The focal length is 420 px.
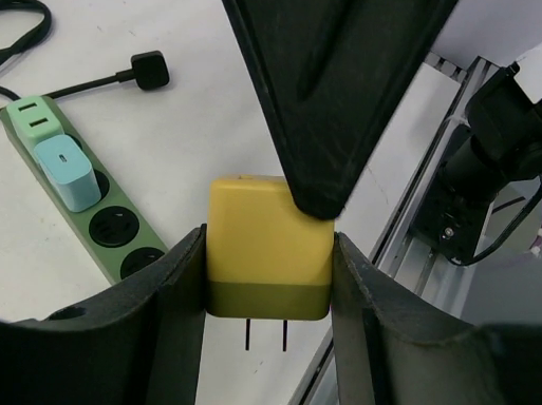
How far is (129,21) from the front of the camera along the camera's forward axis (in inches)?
19.86

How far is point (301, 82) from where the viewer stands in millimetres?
108

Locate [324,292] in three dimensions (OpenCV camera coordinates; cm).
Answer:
(1.7, 2.8, 12.9)

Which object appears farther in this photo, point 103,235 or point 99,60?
point 99,60

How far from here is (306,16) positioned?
0.102 metres

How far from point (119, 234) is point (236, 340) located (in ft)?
0.403

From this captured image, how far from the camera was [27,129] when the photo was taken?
30.6 cm

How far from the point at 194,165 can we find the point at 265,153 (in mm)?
76

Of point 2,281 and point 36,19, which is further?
point 36,19

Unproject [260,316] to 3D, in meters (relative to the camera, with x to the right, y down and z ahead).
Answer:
(-0.003, 0.036, 0.130)

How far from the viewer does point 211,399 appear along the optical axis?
12.04 inches

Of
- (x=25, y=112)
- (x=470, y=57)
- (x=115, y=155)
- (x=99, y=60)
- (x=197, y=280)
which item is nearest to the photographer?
(x=197, y=280)

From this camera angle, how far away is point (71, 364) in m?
0.053

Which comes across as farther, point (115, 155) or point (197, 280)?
point (115, 155)

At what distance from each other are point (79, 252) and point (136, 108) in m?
0.168

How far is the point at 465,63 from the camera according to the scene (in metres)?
0.649

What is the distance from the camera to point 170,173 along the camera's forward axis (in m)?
0.401

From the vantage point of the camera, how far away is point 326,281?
129mm

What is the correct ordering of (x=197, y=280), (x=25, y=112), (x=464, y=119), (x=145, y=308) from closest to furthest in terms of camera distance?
(x=145, y=308) < (x=197, y=280) < (x=25, y=112) < (x=464, y=119)

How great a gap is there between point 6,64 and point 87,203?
8.55 inches

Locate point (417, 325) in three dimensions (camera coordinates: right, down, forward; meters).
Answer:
(0.025, 0.021, 0.070)

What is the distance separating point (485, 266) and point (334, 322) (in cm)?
35.8

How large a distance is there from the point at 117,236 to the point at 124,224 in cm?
1.2
